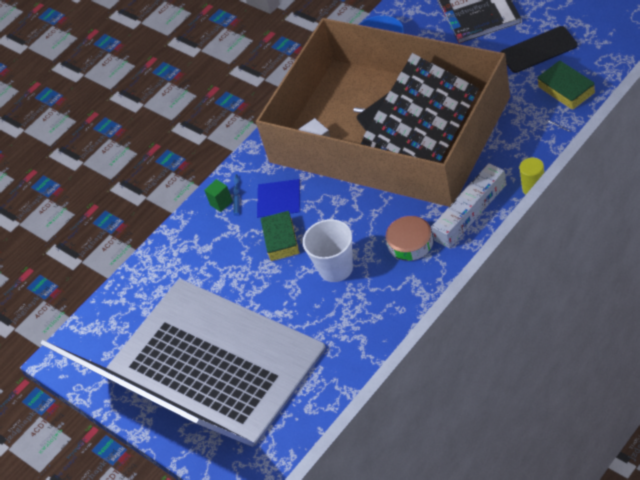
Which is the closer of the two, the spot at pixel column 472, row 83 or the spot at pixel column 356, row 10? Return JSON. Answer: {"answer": "spot at pixel column 472, row 83"}
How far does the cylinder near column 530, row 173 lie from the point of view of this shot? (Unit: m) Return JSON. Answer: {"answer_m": 2.61}
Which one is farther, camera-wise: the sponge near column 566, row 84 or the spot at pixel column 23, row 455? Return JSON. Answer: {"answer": "spot at pixel column 23, row 455"}
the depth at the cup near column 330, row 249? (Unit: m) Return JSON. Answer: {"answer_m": 2.64}
